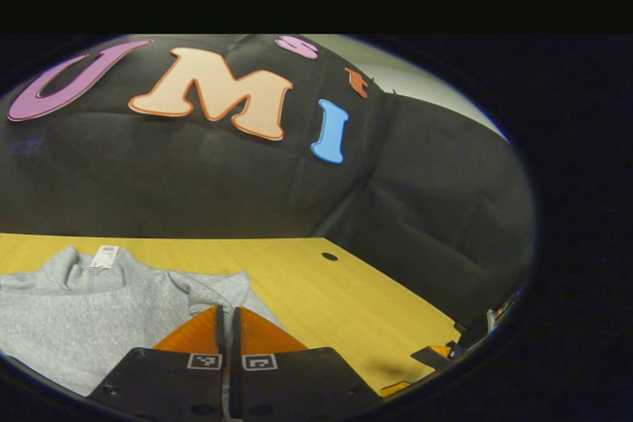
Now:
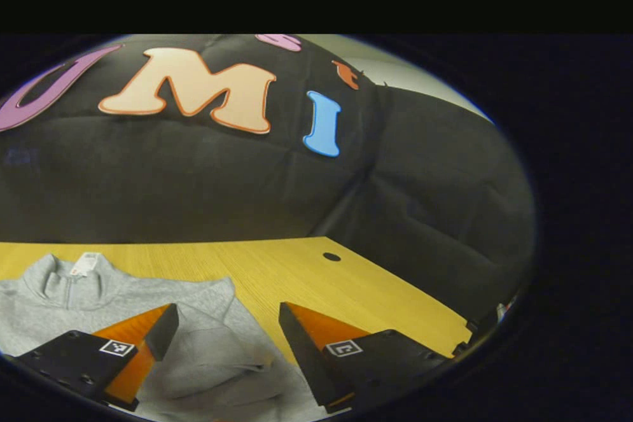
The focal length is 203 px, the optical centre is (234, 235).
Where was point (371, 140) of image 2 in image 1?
[373, 149]
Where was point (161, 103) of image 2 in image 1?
[188, 106]
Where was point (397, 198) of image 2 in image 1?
[393, 204]
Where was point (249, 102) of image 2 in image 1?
[266, 110]
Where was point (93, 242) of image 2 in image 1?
[107, 236]
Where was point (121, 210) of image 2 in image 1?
[138, 205]
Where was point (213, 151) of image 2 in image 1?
[230, 154]
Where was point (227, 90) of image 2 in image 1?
[248, 97]
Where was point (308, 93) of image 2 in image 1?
[320, 101]
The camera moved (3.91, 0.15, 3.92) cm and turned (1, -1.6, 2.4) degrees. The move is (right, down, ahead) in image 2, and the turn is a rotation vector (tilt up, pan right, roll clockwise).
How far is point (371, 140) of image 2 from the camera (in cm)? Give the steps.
Same point in image 1: (373, 149)
Lens distortion: too large to triangulate
Depth ≈ 49.8 cm
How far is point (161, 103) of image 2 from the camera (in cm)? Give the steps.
Same point in image 1: (188, 106)
Lens distortion: too large to triangulate
Depth ≈ 31.3 cm
